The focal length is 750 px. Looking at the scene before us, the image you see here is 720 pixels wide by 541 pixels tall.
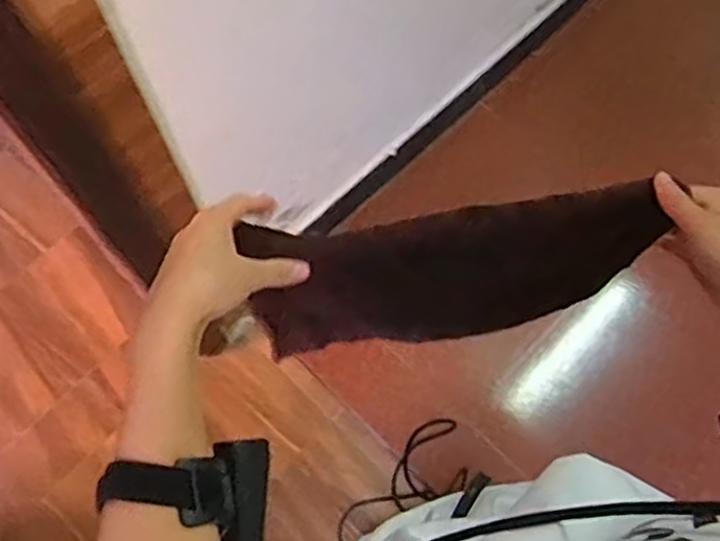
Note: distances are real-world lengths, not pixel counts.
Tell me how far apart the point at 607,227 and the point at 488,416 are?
917 mm

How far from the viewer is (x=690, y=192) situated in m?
0.54

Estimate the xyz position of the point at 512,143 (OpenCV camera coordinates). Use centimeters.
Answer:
(33.0, -27.4, 161.4)

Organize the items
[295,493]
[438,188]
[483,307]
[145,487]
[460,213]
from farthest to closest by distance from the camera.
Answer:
[438,188] > [295,493] > [483,307] > [460,213] > [145,487]

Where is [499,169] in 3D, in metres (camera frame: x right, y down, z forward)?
(0.304, -0.220, 1.634)

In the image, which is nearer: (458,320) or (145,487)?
(145,487)

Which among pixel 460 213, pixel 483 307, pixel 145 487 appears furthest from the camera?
pixel 483 307

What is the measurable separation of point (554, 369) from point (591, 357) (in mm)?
71

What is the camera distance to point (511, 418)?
142.6 centimetres

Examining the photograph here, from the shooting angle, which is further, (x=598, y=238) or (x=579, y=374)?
(x=579, y=374)

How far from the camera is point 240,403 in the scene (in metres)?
1.42

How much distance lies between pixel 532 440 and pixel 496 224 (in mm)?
965

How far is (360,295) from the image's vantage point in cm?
58.9

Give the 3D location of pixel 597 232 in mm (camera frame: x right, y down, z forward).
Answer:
(179, -29, 565)

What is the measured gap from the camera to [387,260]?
1.827 ft

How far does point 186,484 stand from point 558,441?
44.97 inches

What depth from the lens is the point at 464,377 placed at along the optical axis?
143.1 cm

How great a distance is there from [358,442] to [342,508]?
120 millimetres

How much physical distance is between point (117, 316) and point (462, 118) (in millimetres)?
809

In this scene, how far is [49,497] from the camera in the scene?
4.467ft

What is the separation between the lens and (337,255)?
544mm

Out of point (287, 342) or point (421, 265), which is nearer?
point (421, 265)

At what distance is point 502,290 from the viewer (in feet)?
1.96
